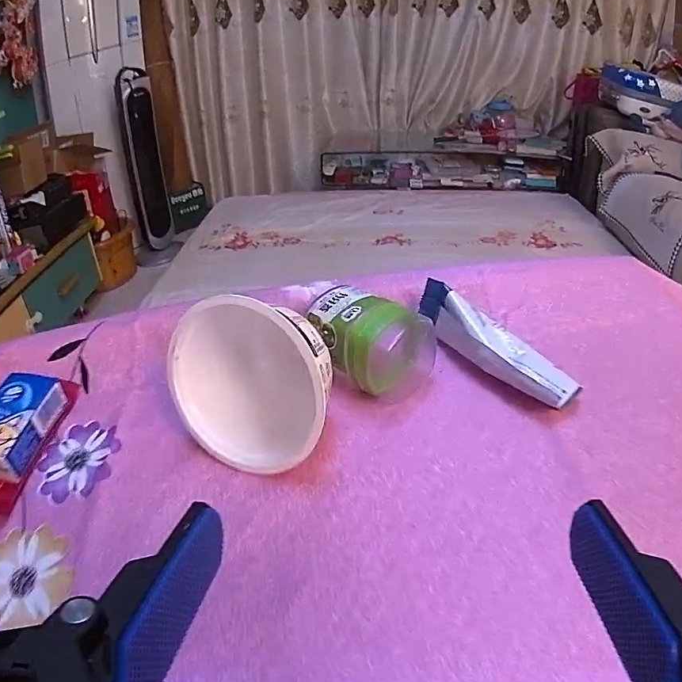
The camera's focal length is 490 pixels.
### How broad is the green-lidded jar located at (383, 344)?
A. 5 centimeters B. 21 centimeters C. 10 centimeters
A

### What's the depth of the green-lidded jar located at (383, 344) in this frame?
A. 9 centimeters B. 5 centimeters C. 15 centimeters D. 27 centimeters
D

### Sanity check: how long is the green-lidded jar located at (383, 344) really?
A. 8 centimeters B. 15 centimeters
A

